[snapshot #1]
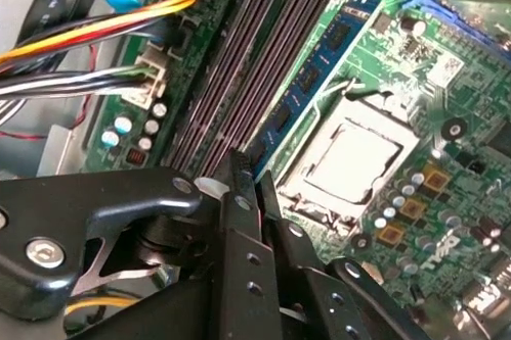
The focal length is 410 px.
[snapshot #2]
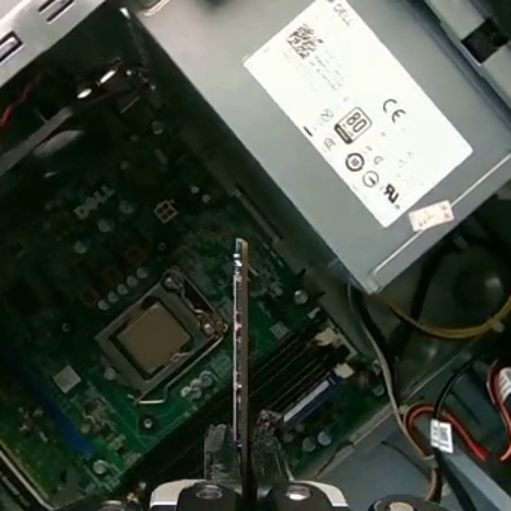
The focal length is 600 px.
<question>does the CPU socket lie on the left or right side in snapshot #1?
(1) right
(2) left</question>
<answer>1</answer>
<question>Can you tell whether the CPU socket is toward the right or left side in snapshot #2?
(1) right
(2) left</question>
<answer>2</answer>
